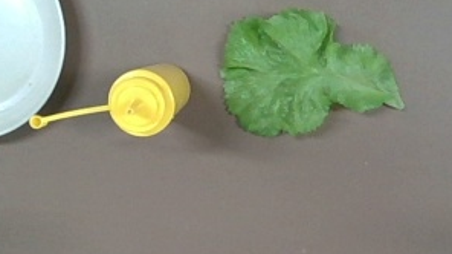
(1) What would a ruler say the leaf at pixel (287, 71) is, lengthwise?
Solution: 0.147 m.
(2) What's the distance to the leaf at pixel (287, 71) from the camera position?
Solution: 0.541 m.
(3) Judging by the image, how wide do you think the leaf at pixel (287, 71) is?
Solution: 0.103 m.
